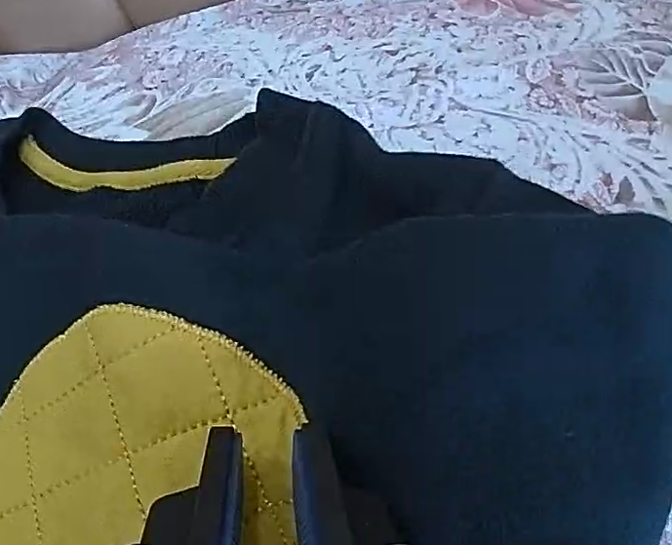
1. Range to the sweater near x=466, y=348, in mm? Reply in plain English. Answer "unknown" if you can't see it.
The depth is 106 millimeters.
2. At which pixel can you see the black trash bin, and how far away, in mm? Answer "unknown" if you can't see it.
unknown
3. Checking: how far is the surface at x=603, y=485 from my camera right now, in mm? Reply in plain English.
Its depth is about 94 millimeters.
